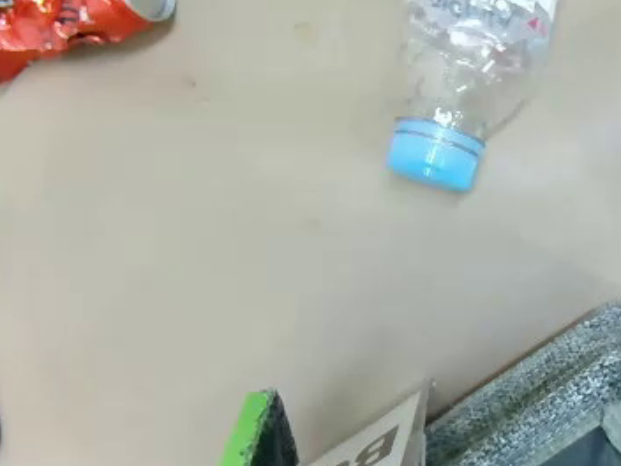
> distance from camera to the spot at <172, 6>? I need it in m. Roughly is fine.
It's 0.29m away.
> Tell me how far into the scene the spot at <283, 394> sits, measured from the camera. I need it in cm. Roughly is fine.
The spot at <283, 394> sits about 26cm away.
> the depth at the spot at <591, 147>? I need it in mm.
Approximately 228mm.
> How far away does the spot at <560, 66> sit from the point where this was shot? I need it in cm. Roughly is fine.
The spot at <560, 66> sits about 23cm away.
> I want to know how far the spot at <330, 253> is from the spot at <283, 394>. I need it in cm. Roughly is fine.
About 6cm.
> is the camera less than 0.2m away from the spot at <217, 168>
Nope
